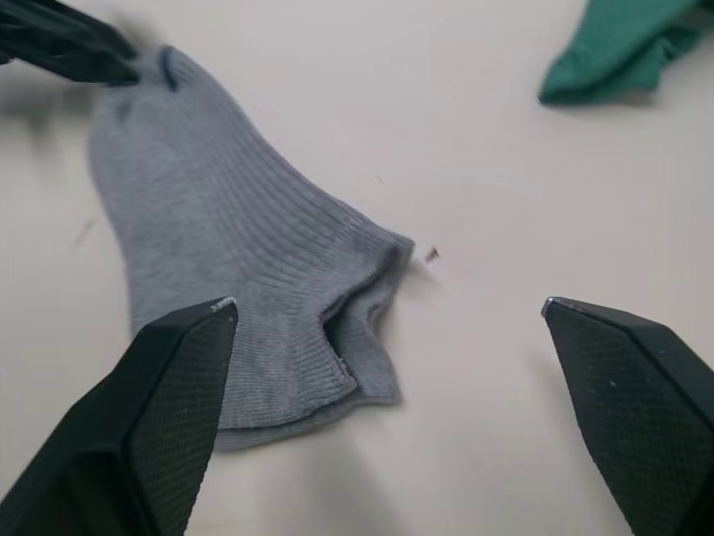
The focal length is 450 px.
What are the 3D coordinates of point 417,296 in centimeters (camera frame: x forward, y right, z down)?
(15.6, 2.1, 1.0)

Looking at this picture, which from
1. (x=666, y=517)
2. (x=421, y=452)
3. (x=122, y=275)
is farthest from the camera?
(x=122, y=275)

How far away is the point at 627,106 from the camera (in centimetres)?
18.4

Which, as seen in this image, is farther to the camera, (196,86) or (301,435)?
(196,86)

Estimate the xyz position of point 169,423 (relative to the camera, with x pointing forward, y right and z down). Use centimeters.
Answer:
(6.6, -2.7, 2.3)

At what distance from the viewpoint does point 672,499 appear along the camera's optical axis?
2.50 inches

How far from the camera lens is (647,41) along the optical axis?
0.18 m

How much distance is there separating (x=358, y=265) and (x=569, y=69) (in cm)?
12.6

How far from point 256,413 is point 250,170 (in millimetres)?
101

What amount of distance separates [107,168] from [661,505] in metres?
0.23

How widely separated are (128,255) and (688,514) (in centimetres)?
19.0

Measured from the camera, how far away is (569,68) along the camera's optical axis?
18.5 centimetres

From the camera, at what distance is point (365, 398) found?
13.7 cm

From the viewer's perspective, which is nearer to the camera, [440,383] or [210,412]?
[210,412]

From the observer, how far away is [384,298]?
5.78 inches

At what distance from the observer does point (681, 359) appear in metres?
0.07

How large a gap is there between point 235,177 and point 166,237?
38 millimetres

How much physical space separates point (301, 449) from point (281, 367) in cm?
2.6

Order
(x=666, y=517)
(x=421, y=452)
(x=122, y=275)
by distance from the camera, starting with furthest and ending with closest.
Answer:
1. (x=122, y=275)
2. (x=421, y=452)
3. (x=666, y=517)

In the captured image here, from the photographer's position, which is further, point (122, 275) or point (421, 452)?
point (122, 275)

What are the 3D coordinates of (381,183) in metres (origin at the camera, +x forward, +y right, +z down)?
(0.182, 0.010, -0.034)

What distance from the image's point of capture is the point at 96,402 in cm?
6.1

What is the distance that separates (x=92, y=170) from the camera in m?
0.21
